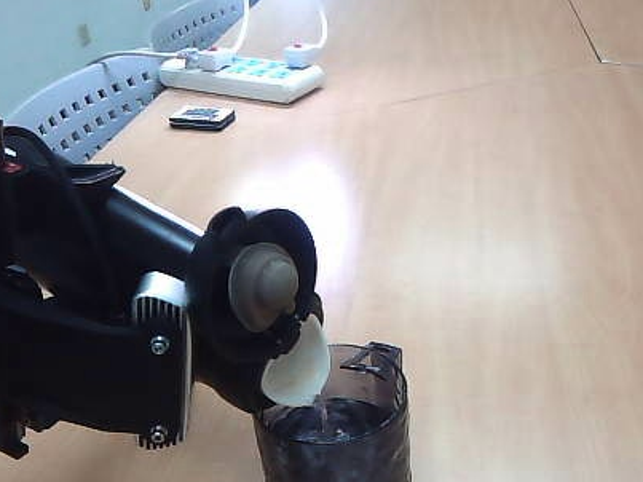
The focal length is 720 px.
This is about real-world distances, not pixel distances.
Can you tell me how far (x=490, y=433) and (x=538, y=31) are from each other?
1.08m

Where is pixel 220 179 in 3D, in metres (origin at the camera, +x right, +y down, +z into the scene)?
(-0.120, -0.073, 0.865)

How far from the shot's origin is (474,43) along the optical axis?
4.342 feet

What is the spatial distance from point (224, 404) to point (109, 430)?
195 millimetres

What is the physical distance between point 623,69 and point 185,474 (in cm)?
94.6

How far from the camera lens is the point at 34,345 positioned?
28.5 cm

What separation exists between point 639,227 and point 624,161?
0.16m

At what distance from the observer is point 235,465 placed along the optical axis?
17.30 inches

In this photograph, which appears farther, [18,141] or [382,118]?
[382,118]

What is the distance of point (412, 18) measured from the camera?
1564mm

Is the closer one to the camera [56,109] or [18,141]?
[18,141]

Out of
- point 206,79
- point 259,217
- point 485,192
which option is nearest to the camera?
point 259,217

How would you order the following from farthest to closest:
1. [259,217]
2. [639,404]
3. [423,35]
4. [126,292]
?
[423,35] > [639,404] > [126,292] > [259,217]

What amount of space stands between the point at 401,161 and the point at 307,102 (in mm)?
291

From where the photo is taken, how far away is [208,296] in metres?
0.28

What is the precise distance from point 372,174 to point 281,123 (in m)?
0.24

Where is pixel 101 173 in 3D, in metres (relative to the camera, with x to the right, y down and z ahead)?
(-0.099, -0.030, 0.327)

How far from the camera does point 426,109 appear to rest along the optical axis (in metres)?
1.03

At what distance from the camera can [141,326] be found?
0.921 ft

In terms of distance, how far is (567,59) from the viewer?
46.49 inches

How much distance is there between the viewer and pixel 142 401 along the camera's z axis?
0.958ft

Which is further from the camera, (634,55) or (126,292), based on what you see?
(634,55)

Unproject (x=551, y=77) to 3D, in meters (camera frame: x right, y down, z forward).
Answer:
(0.340, -0.241, 1.110)
